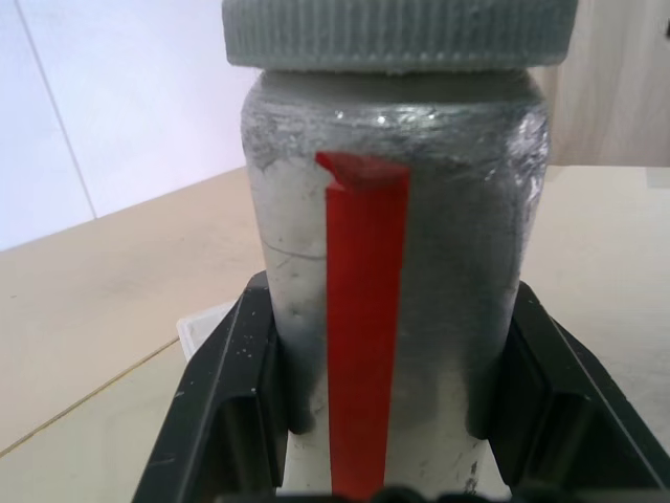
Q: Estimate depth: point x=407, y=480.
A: ~7.3 cm
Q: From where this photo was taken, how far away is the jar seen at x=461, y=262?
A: ~5.7 cm
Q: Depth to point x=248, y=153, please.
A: ~6.3 cm
